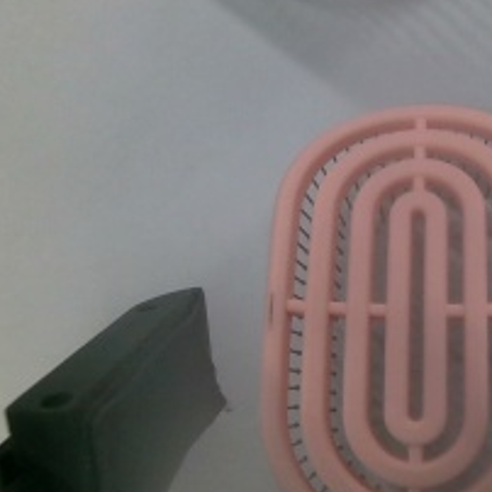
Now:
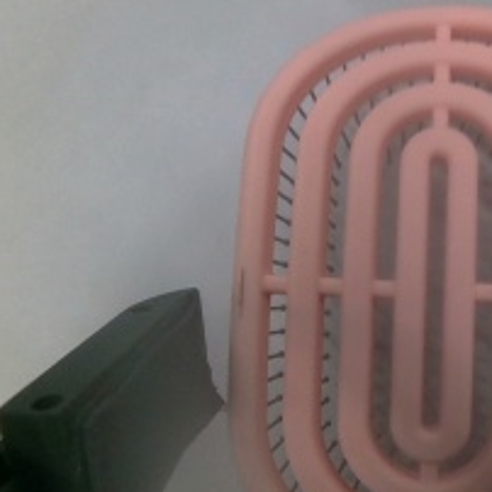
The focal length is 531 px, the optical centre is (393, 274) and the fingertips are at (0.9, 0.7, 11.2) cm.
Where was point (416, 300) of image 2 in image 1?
[402, 318]
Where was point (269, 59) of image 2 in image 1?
[289, 147]
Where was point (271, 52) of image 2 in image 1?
[291, 142]
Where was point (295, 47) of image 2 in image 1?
[310, 138]
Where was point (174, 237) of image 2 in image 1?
[211, 284]
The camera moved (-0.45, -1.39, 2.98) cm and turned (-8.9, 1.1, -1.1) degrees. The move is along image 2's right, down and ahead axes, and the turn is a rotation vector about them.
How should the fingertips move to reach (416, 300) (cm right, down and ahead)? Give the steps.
Same point in image 1: (402, 318)
Lens distortion: small
Corrected for the turn = (402, 318) rotated by (8.9, -1.1, 1.1) degrees = (392, 235)
Shift in y = 235 − 300 = -65 px
Pixels from centre = 235 − 274 = -39 px
Depth = (focal length × move down − pixels from centre × move ahead) ÷ shift = (531 × (-1.39) − (-39) × 2.98) ÷ (-65) = (-738.09 − (-116.22)) ÷ (-65) = -621.87 ÷ (-65) = 9.6 cm
Right of the camera = (x − centre x) × depth ÷ focal length = (416 − 393) × 9.6 ÷ 531 = 0.4 cm
Down from the camera = (y − centre y) × depth ÷ focal length = (300 − 274) × 9.6 ÷ 531 = 0.5 cm
Offset = (right, down, depth) − fingertips = (0.4, 0.5, 9.6) − (0.9, 0.7, 11.2) = (-0.5, -0.2, -1.6) cm
Between the fingers? yes
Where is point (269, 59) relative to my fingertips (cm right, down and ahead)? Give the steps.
Same point in image 1: (289, 147)
Lens distortion: small
Corrected for the turn = (289, 147) rotated by (8.9, -1.1, 1.1) degrees = (276, 53)
Shift in x = 276 − 269 = 7 px, too small to triangulate
Depth by eye ≈ 13.6 cm
Right of the camera = (x − centre x) × depth ÷ focal length = (269 − 393) × 13.6 ÷ 531 = -3.2 cm
Down from the camera = (y − centre y) × depth ÷ focal length = (59 − 274) × 13.6 ÷ 531 = -5.5 cm
Offset = (right, down, depth) − fingertips = (-3.2, -5.5, 13.6) − (0.9, 0.7, 11.2) = (-4.1, -6.2, 2.4) cm
Between the fingers? no
